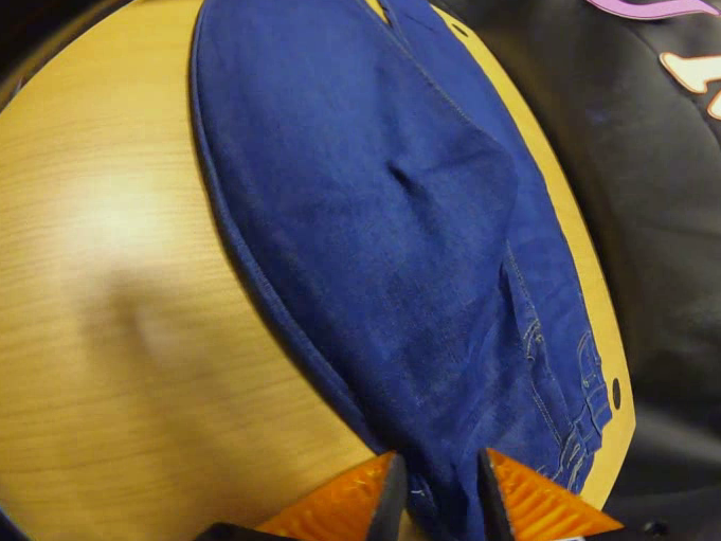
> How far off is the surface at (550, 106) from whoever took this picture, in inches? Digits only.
20.2
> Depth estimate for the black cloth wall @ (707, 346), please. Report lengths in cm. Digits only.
33.9
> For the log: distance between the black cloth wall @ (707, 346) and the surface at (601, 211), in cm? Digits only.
35.2
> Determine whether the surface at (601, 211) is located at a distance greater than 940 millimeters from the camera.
no
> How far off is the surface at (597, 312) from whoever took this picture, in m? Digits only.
0.403
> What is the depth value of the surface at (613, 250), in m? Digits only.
0.477
